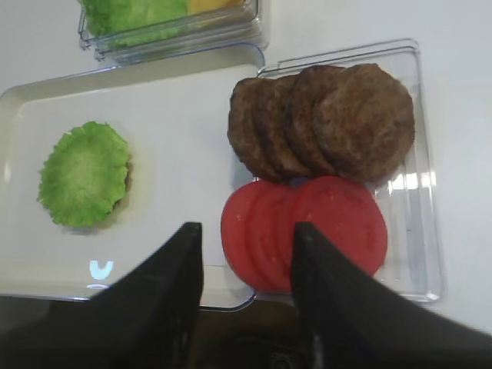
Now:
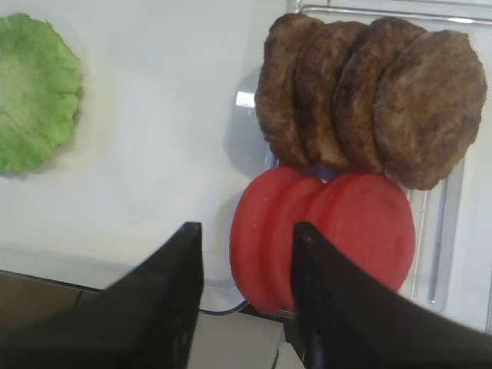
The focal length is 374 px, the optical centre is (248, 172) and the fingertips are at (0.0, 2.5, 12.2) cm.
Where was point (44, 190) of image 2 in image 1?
[109, 239]
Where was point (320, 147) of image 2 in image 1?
[280, 160]
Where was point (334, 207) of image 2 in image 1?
[298, 203]
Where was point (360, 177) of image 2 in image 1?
[318, 179]
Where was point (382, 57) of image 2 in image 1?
[311, 90]
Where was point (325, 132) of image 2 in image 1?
[282, 149]
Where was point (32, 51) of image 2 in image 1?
[98, 144]
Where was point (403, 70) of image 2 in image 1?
[326, 95]
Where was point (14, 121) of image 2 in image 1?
[88, 192]
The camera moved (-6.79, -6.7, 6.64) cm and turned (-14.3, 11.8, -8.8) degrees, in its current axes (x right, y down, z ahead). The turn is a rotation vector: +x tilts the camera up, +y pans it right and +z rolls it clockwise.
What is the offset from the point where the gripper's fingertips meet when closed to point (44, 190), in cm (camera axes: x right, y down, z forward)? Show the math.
Match in image 1: (109, 239)
Lens distortion: small
Corrected for the turn = (109, 239) rotated by (14.3, -11.8, 8.8) degrees = (12, 116)
Parallax in y = 116 - 190 = -74 px
Pixels from centre = 116 - 172 = -56 px
Depth = (focal length · move down - pixels from centre · move ahead) / parallax = (374 · (-6.7) - (-56) · 6.64) / (-74) = (-2505.8 - (-371.84)) / (-74) = -2133.96 / (-74) = 28.8 cm
Right of the camera ≈ -15.4 cm
Down from the camera ≈ 1.3 cm
Offset = (right, down, depth) - fingertips = (-15.4, 1.3, 28.8) - (0.0, 2.5, 12.2) = (-15.4, -1.2, 16.6) cm
Between the fingers? no
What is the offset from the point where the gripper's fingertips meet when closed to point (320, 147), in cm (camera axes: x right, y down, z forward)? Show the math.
Match in image 1: (280, 160)
Lens distortion: small
Corrected for the turn = (280, 160) rotated by (14.3, -11.8, 8.8) degrees = (211, 63)
Parallax in x = 211 - 320 = -109 px
Pixels from centre = 211 - 248 = -37 px
Depth = (focal length · move right - pixels from centre · move ahead) / parallax = (374 · (-6.79) - (-37) · 6.64) / (-109) = (-2539.46 - (-245.68)) / (-109) = -2293.78 / (-109) = 21.0 cm
Right of the camera = (x - centre x) · depth / focal length = (320 - 248) · 21.0 / 374 = 4.0 cm
Down from the camera = (y - centre y) · depth / focal length = (147 - 172) · 21.0 / 374 = -1.4 cm
Offset = (right, down, depth) - fingertips = (4.0, -1.4, 21.0) - (0.0, 2.5, 12.2) = (4.0, -3.9, 8.8) cm
Between the fingers? no
